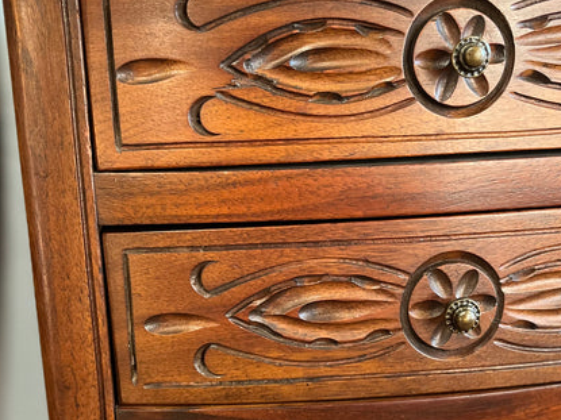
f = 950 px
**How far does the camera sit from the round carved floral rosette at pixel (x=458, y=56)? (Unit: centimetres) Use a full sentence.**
The round carved floral rosette at pixel (x=458, y=56) has a depth from the camera of 50.0 centimetres.

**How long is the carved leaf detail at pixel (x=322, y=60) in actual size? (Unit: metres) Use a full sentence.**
In the real world, the longest dimension of the carved leaf detail at pixel (x=322, y=60) is about 0.092 metres.

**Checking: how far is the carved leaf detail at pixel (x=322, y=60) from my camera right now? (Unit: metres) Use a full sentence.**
From the lens, the carved leaf detail at pixel (x=322, y=60) is about 0.503 metres away.

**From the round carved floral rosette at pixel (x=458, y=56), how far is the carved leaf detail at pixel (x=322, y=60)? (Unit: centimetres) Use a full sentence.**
The distance from the round carved floral rosette at pixel (x=458, y=56) to the carved leaf detail at pixel (x=322, y=60) is 7.2 centimetres.

